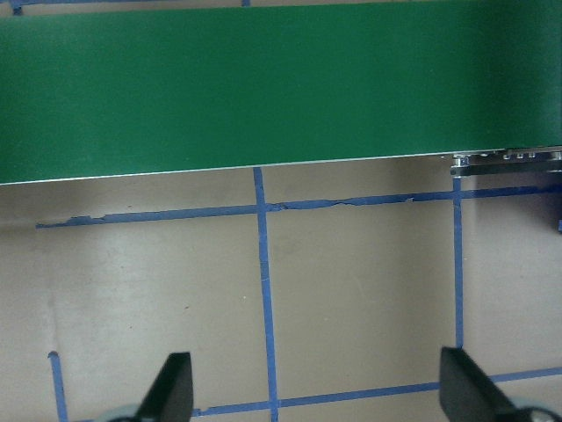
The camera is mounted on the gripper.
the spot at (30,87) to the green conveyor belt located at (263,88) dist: 21.6 cm
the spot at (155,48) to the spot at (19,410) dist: 43.2 cm
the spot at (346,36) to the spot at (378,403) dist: 42.8 cm
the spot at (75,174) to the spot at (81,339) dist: 20.3 cm
